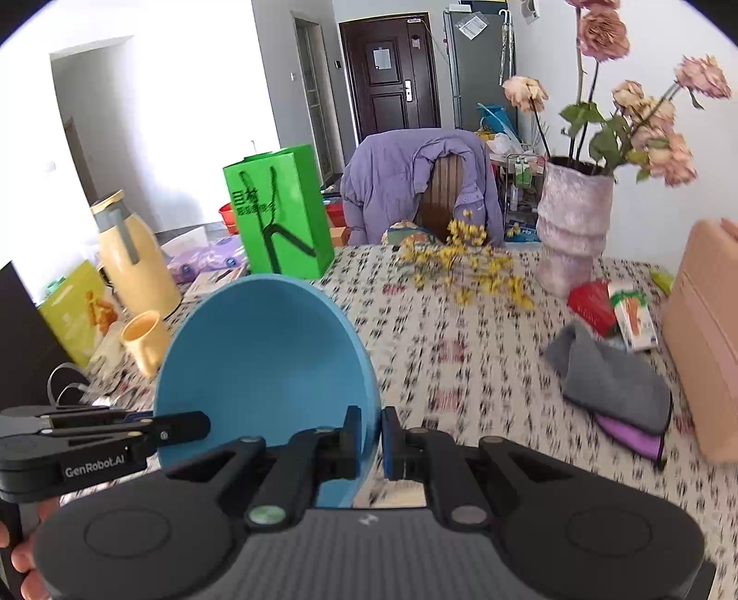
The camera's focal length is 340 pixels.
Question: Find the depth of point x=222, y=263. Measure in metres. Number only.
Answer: 0.76

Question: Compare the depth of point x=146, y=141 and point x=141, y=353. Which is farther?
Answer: point x=146, y=141

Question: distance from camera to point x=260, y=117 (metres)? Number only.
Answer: 2.33

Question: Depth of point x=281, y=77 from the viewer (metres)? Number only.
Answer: 2.33

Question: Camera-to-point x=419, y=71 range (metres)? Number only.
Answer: 3.52

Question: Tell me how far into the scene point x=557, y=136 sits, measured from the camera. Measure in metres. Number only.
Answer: 1.40

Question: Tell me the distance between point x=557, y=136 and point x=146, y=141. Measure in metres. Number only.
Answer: 3.60

